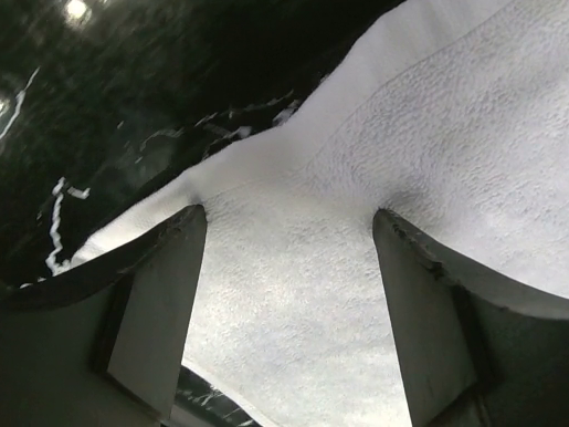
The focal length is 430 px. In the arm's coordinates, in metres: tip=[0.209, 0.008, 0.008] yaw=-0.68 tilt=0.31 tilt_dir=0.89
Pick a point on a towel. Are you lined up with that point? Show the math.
Towel: pixel (484, 114)
Going straight down, the gripper lands at: (290, 217)
Offset right in the image ≈ 0.058 m
Offset up in the image ≈ 0.041 m
Image right, in the arm's axes = (cos(yaw), sin(yaw)) = (cos(-0.68), sin(-0.68)) = (0.778, -0.629)
Image up, in the arm's axes = (-sin(yaw), cos(yaw)) = (0.629, 0.778)
Move = offset right × image right + offset up × image up = 0.058 × (0.778, -0.629) + 0.041 × (0.629, 0.778) = (0.071, -0.005) m
New position = tip + move = (0.209, 0.008) + (0.071, -0.005) = (0.280, 0.003) m
Distance to move = √(0.071² + (-0.005)²) = 0.071 m
Lined up (within 0.02 m)? 0.071 ≥ 0.02, so no
